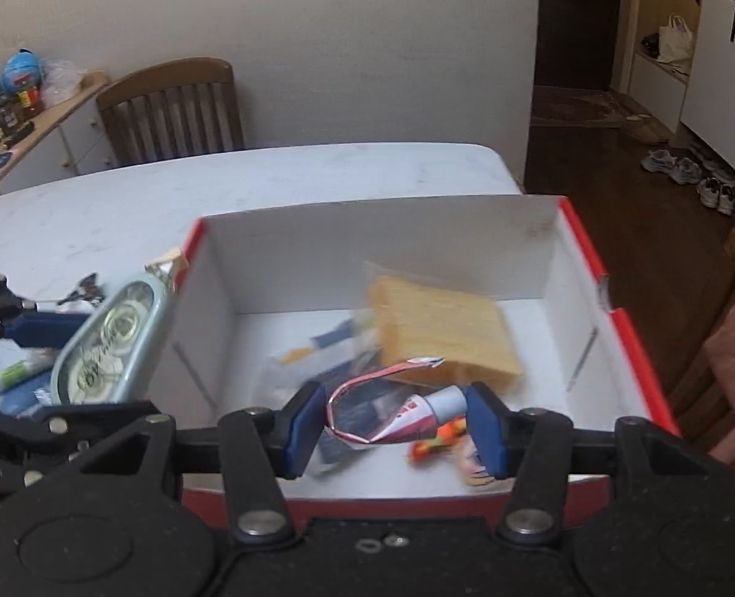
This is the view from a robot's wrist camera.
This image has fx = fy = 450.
the box near (371, 235) depth from viewpoint: 340 mm
direct distance the surface at (508, 376)–the blurred plastic packet near (316, 351): 131 mm
lens-to-dispenser near (108, 345) distance: 178 mm
